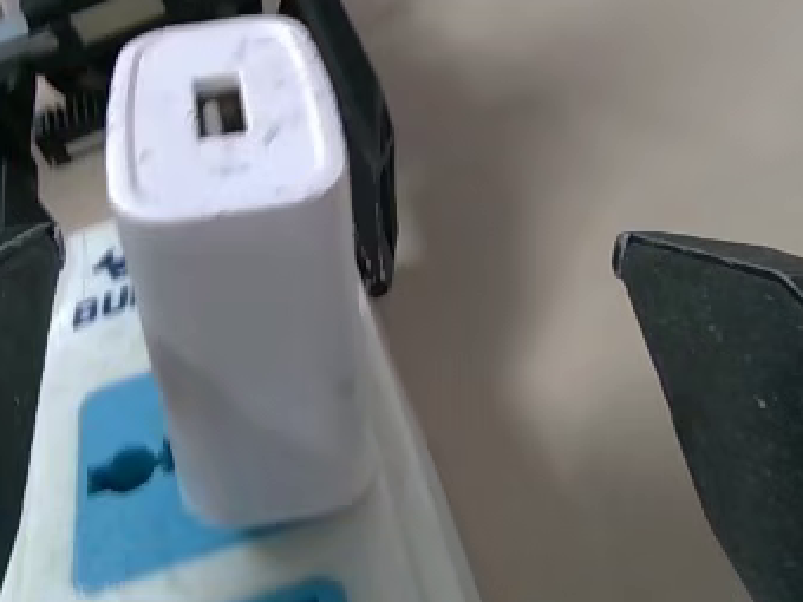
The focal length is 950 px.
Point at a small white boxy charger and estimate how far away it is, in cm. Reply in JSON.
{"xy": [225, 135], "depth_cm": 11.0}
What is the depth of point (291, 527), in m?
0.12
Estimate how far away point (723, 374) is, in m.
0.09
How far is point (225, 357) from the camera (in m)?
0.11
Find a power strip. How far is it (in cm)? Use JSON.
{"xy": [367, 579], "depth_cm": 11.8}
